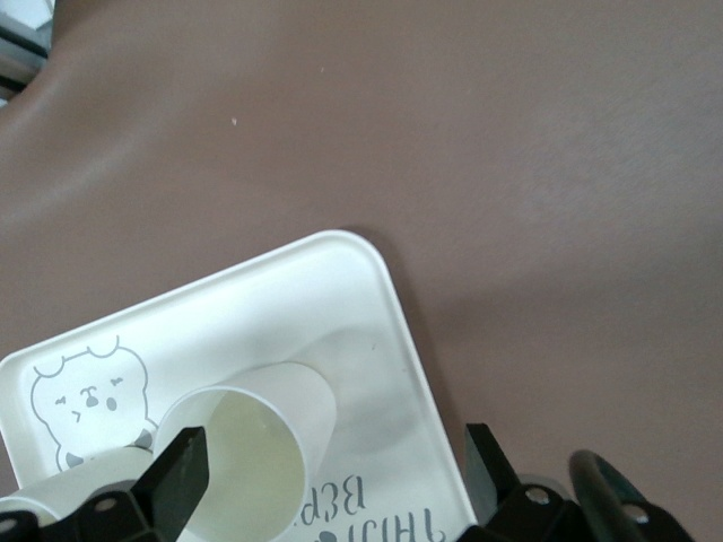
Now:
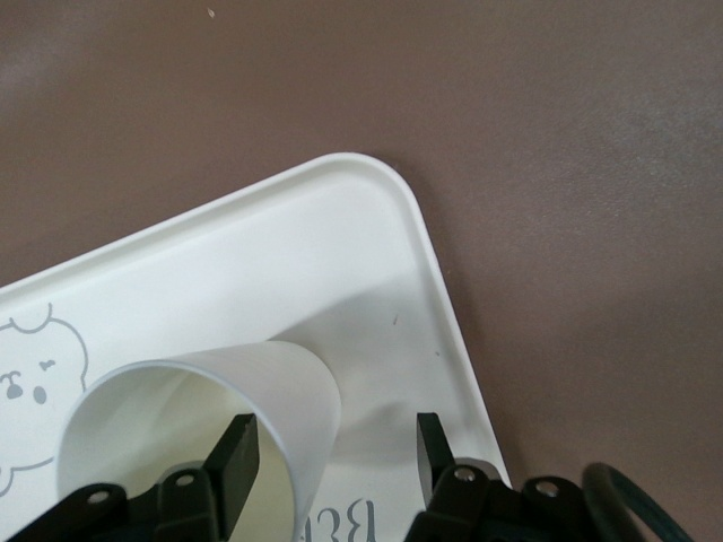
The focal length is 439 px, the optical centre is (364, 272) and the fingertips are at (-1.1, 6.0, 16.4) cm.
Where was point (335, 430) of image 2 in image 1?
[332, 426]
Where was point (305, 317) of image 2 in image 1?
[307, 345]
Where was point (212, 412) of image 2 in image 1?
[245, 414]
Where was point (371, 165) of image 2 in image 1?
[352, 239]
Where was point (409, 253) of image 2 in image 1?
[381, 300]
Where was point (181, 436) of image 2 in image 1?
[224, 432]
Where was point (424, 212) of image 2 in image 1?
[390, 271]
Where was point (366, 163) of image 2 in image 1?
[349, 237]
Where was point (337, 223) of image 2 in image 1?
[329, 278]
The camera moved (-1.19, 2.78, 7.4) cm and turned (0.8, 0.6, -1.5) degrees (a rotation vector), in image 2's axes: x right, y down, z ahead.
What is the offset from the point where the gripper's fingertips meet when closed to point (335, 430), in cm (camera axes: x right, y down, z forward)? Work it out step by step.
Same point in image 1: (332, 426)
Lens distortion: small
With the camera's turn undone = (332, 426) rotated by (-0.8, -0.6, 1.5) degrees = (323, 432)
Shift in x = 323 - 335 = -12 px
Pixels from centre = 323 - 364 = -41 px
Depth = (focal length * move right - pixels from centre * move ahead) / shift = (439 * (-1.19) - (-41) * 7.4) / (-12) = (-522.41 - (-303.4)) / (-12) = -219.01 / (-12) = 18.3 cm
Right of the camera = (x - centre x) * depth / focal length = (335 - 364) * 18.3 / 439 = -1.2 cm
Down from the camera = (y - centre y) * depth / focal length = (430 - 272) * 18.3 / 439 = 6.6 cm
From the fingertips = (right, down, depth) - fingertips = (-1.2, 6.6, 18.3) - (-1.1, 6.0, 16.4) = (-0.1, 0.6, 1.9) cm
Between the fingers? no
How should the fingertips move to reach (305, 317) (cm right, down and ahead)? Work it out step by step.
Same point in image 1: (307, 345)
Lens distortion: small
With the camera's turn undone = (307, 345) rotated by (-0.8, -0.6, 1.5) degrees = (300, 350)
Shift in y = 350 - 317 = 33 px
Pixels from centre = 350 - 272 = 78 px
Depth = (focal length * move down - pixels from centre * move ahead) / shift = (439 * 2.78 - 78 * 7.4) / 33 = (1220.42 - 577.2) / 33 = 643.22 / 33 = 19.5 cm
Right of the camera = (x - centre x) * depth / focal length = (305 - 364) * 19.5 / 439 = -2.6 cm
Down from the camera = (y - centre y) * depth / focal length = (317 - 272) * 19.5 / 439 = 2.0 cm
From the fingertips = (right, down, depth) - fingertips = (-2.6, 2.0, 19.5) - (-1.1, 6.0, 16.4) = (-1.5, -4.0, 3.1) cm
Between the fingers? no
